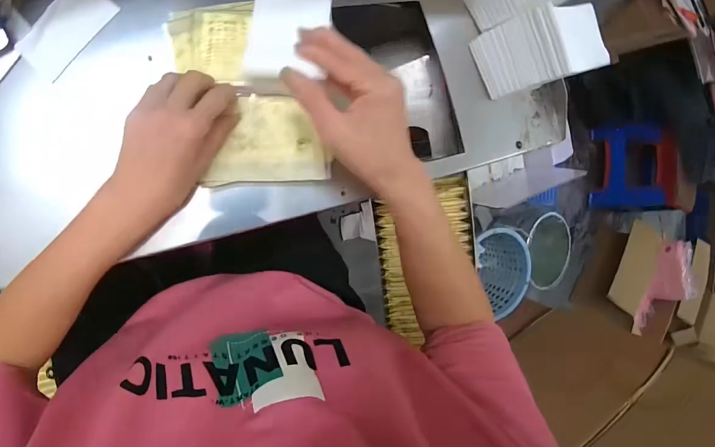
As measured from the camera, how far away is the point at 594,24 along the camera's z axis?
30.5 cm

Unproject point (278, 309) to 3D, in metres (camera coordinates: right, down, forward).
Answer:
(-0.071, 0.080, 0.336)

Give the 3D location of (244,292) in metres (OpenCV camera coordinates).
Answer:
(-0.110, 0.070, 0.356)

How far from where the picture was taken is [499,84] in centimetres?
37.1

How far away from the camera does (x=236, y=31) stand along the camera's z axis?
28.3 cm

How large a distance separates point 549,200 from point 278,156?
1126 mm

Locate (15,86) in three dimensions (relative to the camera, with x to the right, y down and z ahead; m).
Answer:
(-0.314, -0.127, 0.223)

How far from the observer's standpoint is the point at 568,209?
146.0cm

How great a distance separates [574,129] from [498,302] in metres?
0.84

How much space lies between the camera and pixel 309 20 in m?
0.29

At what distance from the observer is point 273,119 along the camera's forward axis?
0.31 meters

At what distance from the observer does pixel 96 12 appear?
9.68 inches

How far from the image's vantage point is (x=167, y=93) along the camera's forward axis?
0.24 metres

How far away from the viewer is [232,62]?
11.25 inches

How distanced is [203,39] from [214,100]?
0.245 ft

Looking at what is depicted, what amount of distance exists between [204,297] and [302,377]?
0.489 feet
